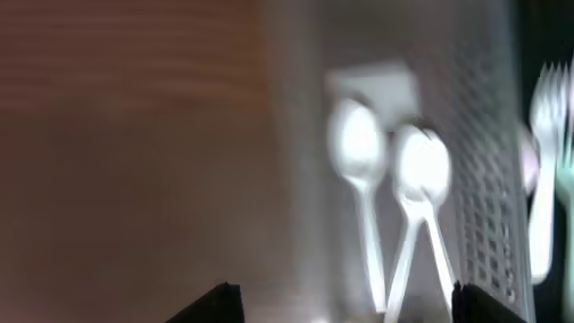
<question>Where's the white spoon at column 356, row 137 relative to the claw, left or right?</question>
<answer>right</answer>
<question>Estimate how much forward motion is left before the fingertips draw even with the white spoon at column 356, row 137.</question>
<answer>212 millimetres</answer>
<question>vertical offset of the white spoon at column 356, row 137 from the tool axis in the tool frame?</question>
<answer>34 millimetres down</answer>
